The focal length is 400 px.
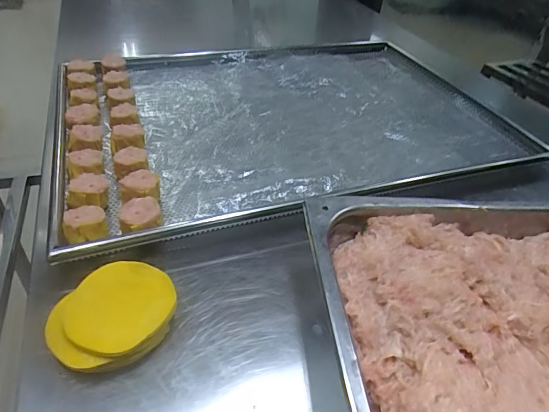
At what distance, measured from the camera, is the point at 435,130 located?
59.8 cm

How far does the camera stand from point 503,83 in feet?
5.019

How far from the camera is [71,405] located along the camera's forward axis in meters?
0.275

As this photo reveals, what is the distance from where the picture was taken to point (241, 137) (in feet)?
1.792

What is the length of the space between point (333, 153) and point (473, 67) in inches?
54.22

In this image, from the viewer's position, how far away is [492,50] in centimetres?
153.7

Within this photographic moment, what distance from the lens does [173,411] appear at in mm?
281

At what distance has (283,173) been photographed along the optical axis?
0.485 metres

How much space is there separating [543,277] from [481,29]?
5.081 feet

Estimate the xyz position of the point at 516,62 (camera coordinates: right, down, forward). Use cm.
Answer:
(90.5, -53.8, 148.9)

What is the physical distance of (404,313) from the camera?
0.952 feet

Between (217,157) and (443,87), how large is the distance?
45.2cm

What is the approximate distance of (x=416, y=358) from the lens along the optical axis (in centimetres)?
27.7

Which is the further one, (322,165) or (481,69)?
(481,69)

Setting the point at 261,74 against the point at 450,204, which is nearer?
the point at 450,204

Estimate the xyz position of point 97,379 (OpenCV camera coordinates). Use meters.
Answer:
(-0.127, 0.124, 0.289)

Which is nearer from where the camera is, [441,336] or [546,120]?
[441,336]

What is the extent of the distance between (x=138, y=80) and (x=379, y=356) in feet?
1.806

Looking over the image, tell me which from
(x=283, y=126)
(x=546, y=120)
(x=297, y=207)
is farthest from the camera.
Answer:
(x=546, y=120)

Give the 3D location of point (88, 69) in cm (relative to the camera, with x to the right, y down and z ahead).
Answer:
(-28.4, -20.9, 60.4)

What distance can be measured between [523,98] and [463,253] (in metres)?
1.396

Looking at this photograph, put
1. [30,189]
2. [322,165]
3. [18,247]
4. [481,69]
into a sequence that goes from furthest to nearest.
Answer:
[481,69] > [18,247] > [30,189] > [322,165]

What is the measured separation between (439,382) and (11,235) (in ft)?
3.510
